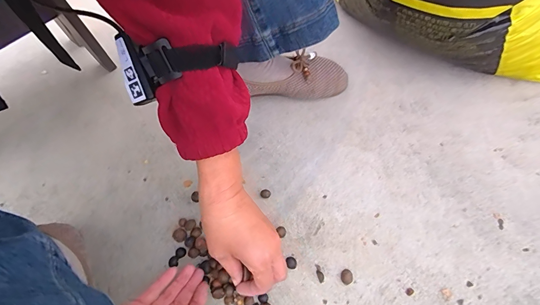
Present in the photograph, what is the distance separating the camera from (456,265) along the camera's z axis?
1.297 feet

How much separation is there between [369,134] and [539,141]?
0.253 m

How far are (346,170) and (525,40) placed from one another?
324mm

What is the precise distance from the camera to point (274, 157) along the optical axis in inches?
19.52

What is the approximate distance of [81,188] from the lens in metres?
0.486

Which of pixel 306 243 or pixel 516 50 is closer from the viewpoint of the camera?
pixel 306 243

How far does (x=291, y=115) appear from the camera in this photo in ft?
1.769

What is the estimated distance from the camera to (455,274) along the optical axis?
0.390m

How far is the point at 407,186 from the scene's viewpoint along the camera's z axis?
1.491 feet

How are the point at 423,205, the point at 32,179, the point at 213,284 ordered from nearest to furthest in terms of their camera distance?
the point at 213,284, the point at 423,205, the point at 32,179

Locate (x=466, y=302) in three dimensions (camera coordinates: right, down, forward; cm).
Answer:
(23.5, 18.0, 37.8)

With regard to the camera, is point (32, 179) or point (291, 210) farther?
point (32, 179)

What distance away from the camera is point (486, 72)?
547 millimetres

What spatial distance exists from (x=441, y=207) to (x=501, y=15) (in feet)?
0.893

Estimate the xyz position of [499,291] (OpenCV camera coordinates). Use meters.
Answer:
(0.278, 0.168, 0.382)

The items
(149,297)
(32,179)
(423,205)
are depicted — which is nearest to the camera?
(149,297)

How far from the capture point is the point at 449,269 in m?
0.393

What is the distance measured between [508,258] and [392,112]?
25.5 cm

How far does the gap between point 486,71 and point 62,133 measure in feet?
2.437

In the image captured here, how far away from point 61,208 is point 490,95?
0.716 meters

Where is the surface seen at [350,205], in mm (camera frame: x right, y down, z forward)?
(113, 74, 447)

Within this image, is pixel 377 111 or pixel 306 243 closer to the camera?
pixel 306 243

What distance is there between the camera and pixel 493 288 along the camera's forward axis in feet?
1.260
